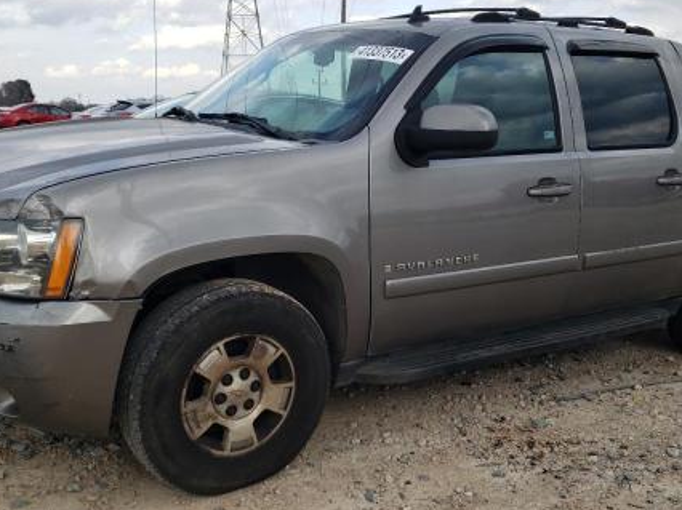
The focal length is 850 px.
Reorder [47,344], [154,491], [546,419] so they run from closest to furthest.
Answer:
1. [47,344]
2. [154,491]
3. [546,419]

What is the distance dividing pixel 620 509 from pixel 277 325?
4.72ft

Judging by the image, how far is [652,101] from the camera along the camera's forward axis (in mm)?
4429

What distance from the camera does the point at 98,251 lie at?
2728mm

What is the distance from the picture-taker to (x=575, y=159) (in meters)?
3.92

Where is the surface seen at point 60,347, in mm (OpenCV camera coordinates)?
(-894, 296, 2695)

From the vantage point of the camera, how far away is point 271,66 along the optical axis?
419 centimetres

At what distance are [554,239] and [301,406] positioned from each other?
4.80ft

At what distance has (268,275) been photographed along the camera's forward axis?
11.1ft

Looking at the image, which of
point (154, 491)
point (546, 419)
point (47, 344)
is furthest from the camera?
point (546, 419)

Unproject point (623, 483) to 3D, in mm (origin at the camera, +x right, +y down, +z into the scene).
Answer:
(1114, 902, 3294)

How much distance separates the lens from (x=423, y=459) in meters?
3.48

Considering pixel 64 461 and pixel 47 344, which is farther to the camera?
pixel 64 461

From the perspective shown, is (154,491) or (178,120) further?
(178,120)

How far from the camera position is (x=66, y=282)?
8.91 ft

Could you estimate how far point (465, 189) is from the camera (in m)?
3.53

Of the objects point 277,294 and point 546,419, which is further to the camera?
point 546,419

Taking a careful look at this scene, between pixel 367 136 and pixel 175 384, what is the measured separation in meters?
1.21

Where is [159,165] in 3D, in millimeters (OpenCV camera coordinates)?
(-623, -307, 2923)

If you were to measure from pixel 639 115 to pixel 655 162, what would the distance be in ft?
0.85

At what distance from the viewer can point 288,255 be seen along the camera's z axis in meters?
3.27

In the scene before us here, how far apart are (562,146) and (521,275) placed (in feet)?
2.10

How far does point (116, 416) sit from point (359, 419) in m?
1.19
